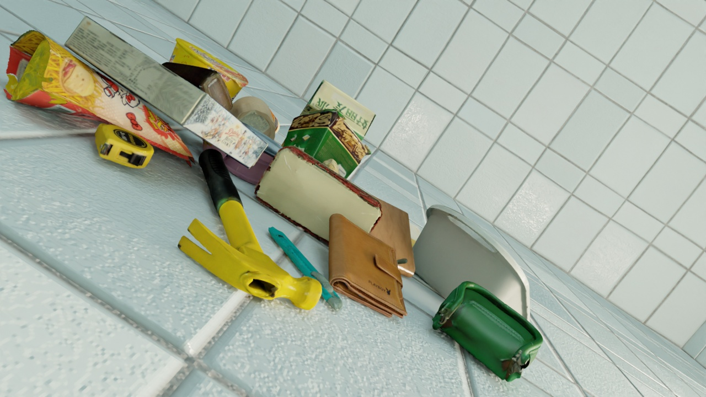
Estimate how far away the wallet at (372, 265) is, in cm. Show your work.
Edges: (332, 214), (406, 315)
Physical size ≈ 15.5 cm
Apparent size = √((406 - 332)² + (315 - 214)²) = 125 px
Focal length ≈ 510 px
Distance from the camera = focal length · physical size / apparent size = 510 · 15.5 / 125 = 63.2 cm
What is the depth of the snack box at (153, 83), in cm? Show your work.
Edges: (72, 32), (261, 155)
Physical size ≈ 26.9 cm
Apparent size = √((261 - 72)² + (155 - 32)²) = 225 px
Distance from the camera = focal length · physical size / apparent size = 510 · 26.9 / 225 = 61.0 cm
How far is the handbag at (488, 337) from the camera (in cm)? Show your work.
Edges: (445, 298), (530, 362)
Physical size ≈ 13.7 cm
Apparent size = √((530 - 445)² + (362 - 298)²) = 106 px
Distance from the camera = focal length · physical size / apparent size = 510 · 13.7 / 106 = 65.9 cm
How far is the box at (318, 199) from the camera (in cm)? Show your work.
Edges: (268, 166), (370, 232)
Physical size ≈ 16.9 cm
Apparent size = √((370 - 268)² + (232 - 166)²) = 121 px
Distance from the camera = focal length · physical size / apparent size = 510 · 16.9 / 121 = 71.2 cm
